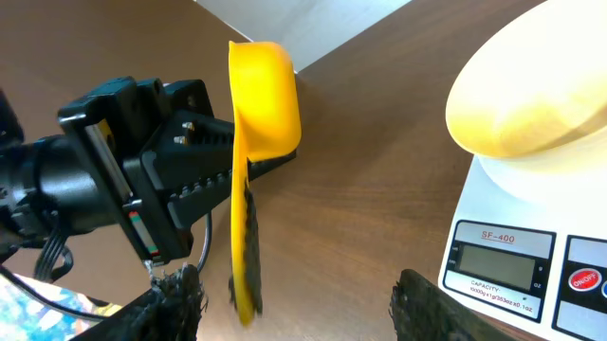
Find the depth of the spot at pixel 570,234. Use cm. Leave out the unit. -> 18.4
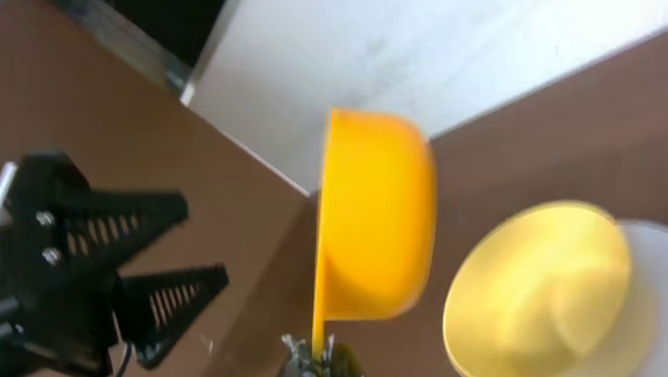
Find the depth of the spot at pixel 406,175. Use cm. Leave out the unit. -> 10.4
